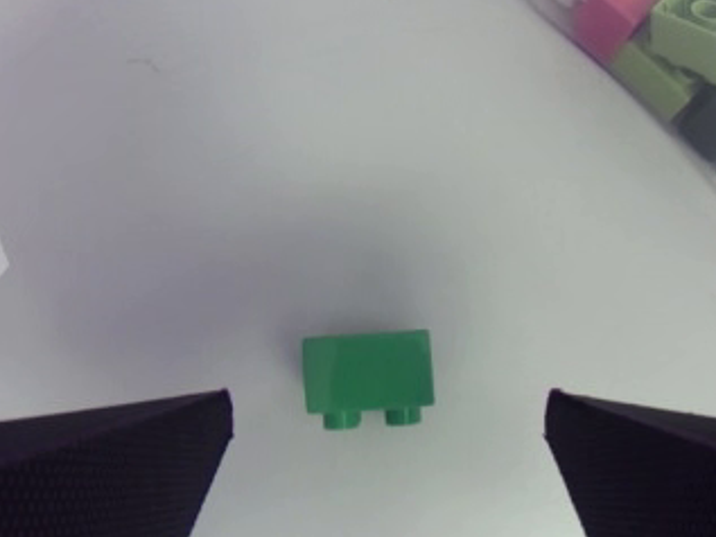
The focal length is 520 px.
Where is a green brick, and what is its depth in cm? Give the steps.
Position in the image: (367, 368)
Opposite edges: (306, 384), (432, 376)
Apparent size = √((432 − 306)² + (384 − 376)²) = 126 px
Physical size ≈ 3.1 cm
Distance = focal length × physical size / apparent size = 520 × 3.1 / 126 = 12.8 cm
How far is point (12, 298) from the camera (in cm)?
15.5
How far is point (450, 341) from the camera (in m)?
0.157
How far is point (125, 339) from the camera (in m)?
0.154
